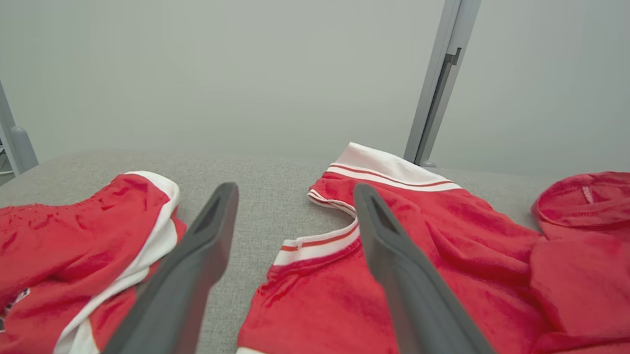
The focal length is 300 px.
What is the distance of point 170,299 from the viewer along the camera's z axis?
6.3cm

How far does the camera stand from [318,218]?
294 mm

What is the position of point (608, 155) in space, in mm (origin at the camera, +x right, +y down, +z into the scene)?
(700, -51, 710)

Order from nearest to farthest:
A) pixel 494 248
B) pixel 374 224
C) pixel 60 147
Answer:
1. pixel 374 224
2. pixel 494 248
3. pixel 60 147

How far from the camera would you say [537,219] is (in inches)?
12.80

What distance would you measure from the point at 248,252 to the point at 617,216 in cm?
32.2

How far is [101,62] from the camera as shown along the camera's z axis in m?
0.615

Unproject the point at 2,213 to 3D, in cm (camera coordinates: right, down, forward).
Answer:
(-24.1, 2.9, 21.6)

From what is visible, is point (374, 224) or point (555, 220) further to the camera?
point (555, 220)

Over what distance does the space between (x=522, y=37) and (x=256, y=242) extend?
25.86 inches

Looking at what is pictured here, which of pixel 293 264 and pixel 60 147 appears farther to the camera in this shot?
pixel 60 147

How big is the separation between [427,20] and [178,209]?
563 millimetres

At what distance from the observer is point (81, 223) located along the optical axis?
0.740 ft

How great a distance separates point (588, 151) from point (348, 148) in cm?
69.9

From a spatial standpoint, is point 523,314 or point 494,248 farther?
point 494,248

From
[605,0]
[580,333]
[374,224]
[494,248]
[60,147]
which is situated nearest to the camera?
[374,224]

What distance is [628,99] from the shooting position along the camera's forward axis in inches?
25.32

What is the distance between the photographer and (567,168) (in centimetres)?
72.9

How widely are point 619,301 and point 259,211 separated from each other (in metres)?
0.279

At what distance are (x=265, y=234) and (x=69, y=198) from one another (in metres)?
0.217

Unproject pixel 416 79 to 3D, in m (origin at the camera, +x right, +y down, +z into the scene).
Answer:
(0.214, -0.205, 0.633)

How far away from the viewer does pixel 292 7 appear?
56.7 cm

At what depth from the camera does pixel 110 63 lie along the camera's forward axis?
2.022 feet
